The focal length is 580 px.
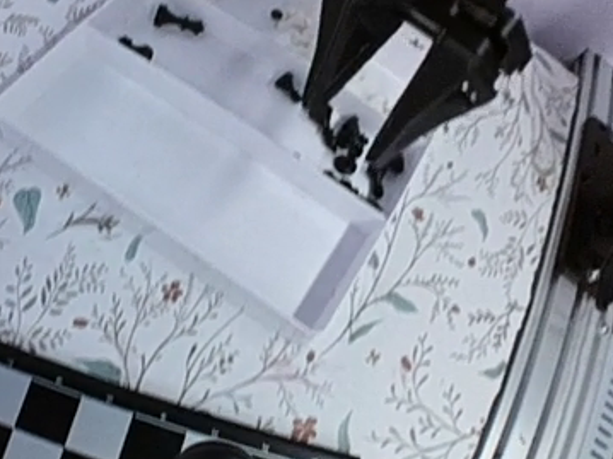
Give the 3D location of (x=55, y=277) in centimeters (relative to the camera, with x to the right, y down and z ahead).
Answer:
(-15.9, 3.0, 34.5)

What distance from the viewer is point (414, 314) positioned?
1.355 ft

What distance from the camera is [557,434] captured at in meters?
0.410

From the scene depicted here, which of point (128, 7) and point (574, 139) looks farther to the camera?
point (574, 139)

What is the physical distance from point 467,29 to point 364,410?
24.4cm

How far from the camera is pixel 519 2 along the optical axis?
2.035ft

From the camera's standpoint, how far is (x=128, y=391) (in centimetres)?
31.7

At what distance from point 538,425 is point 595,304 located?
5.01 inches

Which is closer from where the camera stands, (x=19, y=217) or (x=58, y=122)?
(x=19, y=217)

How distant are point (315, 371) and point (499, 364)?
14.9cm

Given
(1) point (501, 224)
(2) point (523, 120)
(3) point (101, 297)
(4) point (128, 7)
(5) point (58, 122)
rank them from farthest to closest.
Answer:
1. (2) point (523, 120)
2. (1) point (501, 224)
3. (4) point (128, 7)
4. (5) point (58, 122)
5. (3) point (101, 297)

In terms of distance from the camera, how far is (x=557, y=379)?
1.408ft

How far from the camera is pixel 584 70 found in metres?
0.607

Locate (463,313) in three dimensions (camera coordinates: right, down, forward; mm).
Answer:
(119, 62, 426)

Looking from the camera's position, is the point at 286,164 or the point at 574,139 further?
the point at 574,139

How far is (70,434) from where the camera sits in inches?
11.67

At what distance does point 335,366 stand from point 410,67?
0.261m

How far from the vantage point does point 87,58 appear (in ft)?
1.355

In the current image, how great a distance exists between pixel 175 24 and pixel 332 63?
204 millimetres

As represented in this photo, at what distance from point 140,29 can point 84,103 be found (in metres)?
0.086

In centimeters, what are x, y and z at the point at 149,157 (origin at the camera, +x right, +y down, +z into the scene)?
(-11.0, -5.1, 39.6)

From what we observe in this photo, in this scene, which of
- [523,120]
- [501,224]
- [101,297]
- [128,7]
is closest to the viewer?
[101,297]

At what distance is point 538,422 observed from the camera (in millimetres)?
409
